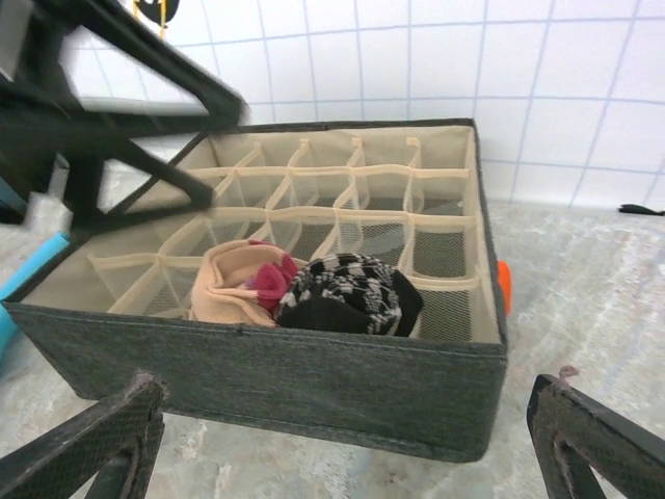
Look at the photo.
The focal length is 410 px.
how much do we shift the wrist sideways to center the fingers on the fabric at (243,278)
left: 6.8 cm
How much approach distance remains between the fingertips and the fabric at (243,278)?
approximately 17.1 cm
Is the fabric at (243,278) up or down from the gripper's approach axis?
down
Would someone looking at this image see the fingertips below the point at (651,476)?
no
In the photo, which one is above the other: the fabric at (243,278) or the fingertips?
the fabric at (243,278)
